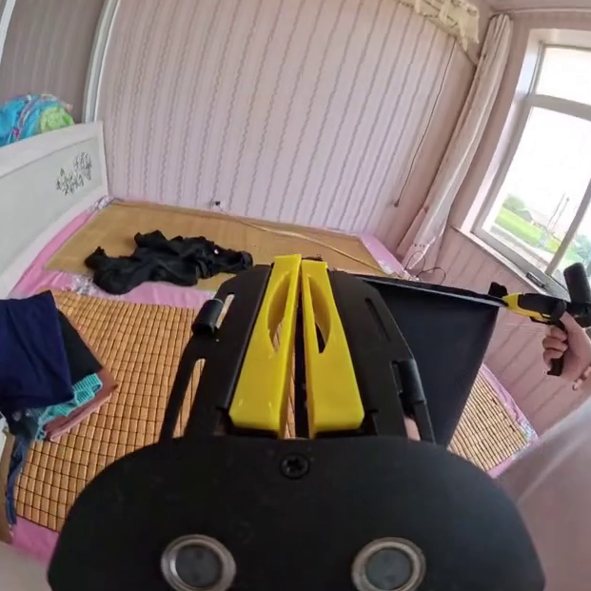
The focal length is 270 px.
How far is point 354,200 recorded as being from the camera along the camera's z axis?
2327 millimetres

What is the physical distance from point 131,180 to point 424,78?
104.80 inches

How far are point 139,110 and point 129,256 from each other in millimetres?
1215

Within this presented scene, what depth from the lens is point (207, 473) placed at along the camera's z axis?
0.050 m

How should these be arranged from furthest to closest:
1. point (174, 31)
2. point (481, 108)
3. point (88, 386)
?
point (481, 108) > point (174, 31) > point (88, 386)

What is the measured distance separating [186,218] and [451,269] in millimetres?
2396

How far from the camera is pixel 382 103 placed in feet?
5.807

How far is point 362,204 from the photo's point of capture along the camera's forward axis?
7.759ft

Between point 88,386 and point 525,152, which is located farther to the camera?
point 525,152

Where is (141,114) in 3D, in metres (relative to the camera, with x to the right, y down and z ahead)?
(-1.188, -1.304, 1.513)

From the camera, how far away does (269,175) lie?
204.2cm

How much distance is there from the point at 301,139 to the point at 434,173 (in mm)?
1416

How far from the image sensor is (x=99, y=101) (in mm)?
1347

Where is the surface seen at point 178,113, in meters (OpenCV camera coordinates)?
(-0.896, -1.314, 1.581)

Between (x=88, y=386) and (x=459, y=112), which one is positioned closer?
(x=88, y=386)

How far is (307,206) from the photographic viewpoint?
2286mm

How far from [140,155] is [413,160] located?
240.9cm

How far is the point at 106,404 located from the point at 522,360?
8.318 ft

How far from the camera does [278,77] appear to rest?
1.541m

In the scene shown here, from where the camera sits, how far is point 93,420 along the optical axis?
0.686 metres

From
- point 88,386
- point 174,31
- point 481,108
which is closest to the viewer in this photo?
point 88,386

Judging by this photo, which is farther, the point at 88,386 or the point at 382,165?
the point at 382,165

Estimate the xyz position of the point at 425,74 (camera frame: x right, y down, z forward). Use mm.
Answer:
(1134, -1863, 1618)
